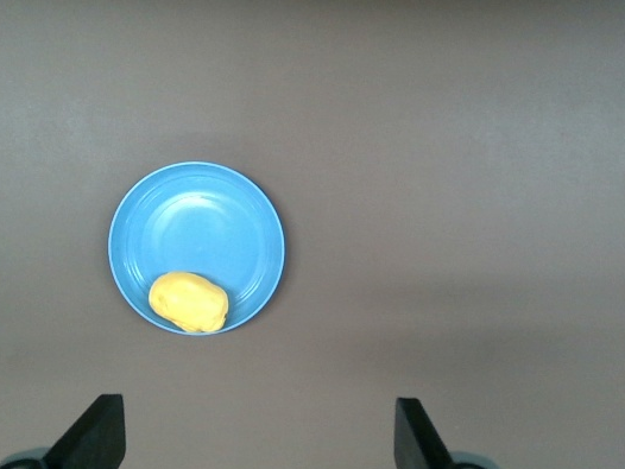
Query: depth from camera for the point at (573, 374)
In mm, please. Number only.
Result: 589
Query: At which pixel can you see a plate, and how far away, in mm?
Result: (201, 233), 537 mm
